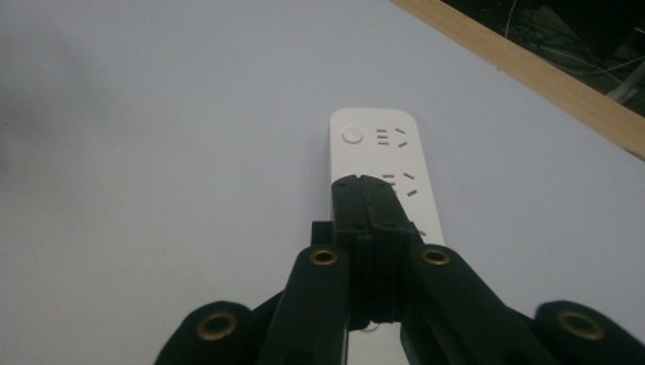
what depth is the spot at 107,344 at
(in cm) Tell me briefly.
The camera sees the spot at 107,344 at a depth of 18.1 centimeters.
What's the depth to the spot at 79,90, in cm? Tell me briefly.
Looking through the camera, the spot at 79,90 is about 29.6 centimeters away.
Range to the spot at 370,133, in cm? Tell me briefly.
The spot at 370,133 lies at roughly 24.4 centimeters from the camera.
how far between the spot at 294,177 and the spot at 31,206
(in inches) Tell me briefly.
The straight-line distance between the spot at 294,177 and the spot at 31,206 is 7.2 inches.
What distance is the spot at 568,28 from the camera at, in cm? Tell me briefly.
Looking through the camera, the spot at 568,28 is about 158.8 centimeters away.
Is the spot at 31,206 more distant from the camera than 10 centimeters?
yes
